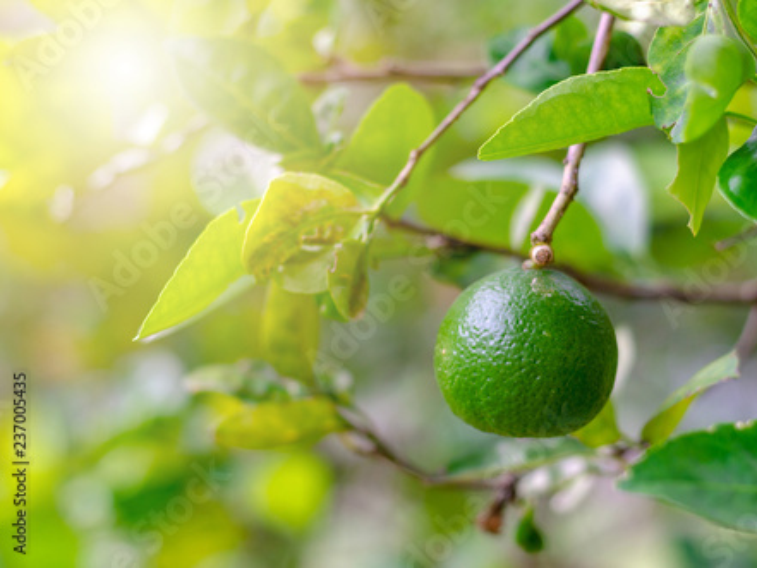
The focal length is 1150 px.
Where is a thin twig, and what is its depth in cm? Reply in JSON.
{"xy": [575, 148], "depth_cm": 34.4}
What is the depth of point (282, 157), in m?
0.411
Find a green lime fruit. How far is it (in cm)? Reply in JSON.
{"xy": [526, 354], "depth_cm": 33.1}
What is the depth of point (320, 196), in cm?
35.0
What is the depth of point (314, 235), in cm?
35.7
